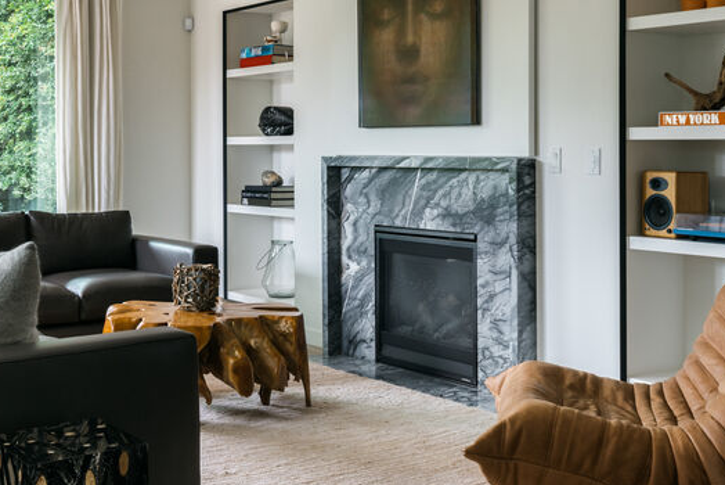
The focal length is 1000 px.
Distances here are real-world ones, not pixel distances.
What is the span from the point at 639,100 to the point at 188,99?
12.2ft

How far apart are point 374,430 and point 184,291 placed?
994mm

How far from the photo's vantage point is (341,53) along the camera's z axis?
5.65 m

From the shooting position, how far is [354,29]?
5.54 meters

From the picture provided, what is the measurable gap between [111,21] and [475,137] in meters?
2.97

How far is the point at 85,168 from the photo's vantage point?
651 centimetres

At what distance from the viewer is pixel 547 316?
465 centimetres

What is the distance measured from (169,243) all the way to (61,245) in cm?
65

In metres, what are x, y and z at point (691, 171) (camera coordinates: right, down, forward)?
(1.41, -0.31, 4.41)

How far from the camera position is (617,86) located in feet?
13.9

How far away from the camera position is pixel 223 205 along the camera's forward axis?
673 cm

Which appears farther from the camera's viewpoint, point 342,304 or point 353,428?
point 342,304

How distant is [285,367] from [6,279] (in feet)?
6.23

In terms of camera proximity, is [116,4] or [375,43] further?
[116,4]

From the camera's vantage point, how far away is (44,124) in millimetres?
6437

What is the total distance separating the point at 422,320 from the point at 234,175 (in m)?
2.03

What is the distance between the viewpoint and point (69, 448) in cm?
238

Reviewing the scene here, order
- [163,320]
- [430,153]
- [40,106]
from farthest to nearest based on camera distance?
1. [40,106]
2. [430,153]
3. [163,320]

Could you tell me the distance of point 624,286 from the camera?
430 cm

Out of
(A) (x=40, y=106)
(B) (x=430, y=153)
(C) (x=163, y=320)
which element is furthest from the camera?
(A) (x=40, y=106)

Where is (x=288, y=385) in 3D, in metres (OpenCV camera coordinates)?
(-0.36, 0.68, 4.86)

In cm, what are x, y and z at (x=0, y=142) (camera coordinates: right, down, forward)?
(-233, -64, 625)

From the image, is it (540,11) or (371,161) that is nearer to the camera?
(540,11)
